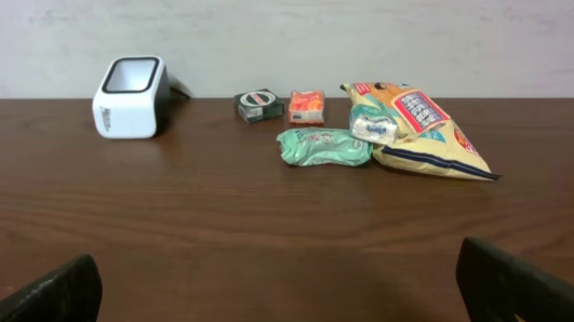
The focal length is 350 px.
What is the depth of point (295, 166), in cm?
43.0
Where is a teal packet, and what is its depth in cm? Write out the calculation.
Pixel: (314, 146)
Edges: (280, 146), (371, 146)
Apparent size = 371 − 280 = 91 px
Actual size ≈ 10.5 cm
Distance = focal length × actual size / apparent size = 350 × 10.5 / 91 = 40.4 cm
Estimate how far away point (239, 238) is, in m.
0.331
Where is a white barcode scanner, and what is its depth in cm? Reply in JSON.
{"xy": [132, 97], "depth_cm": 47.2}
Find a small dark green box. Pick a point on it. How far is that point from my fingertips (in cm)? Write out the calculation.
Where the fingertips would meet: pixel (268, 279), depth ≈ 9.5 cm
Small dark green box: pixel (258, 105), depth ≈ 52.0 cm
Forward = object depth − fingertip depth = 52.0 − 9.5 = 42.5 cm
Right of the fingertips ≈ -1.5 cm
Down from the fingertips ≈ -10.2 cm
Distance = √(forward² + right² + down²) = √(42.5² + (-1.5)² + (-10.2)²) = 43.7 cm
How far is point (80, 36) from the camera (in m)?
0.579
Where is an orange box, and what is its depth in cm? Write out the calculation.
Pixel: (307, 105)
Edges: (289, 107), (323, 107)
Apparent size = 323 − 289 = 34 px
Actual size ≈ 4.9 cm
Distance = focal length × actual size / apparent size = 350 × 4.9 / 34 = 50.4 cm
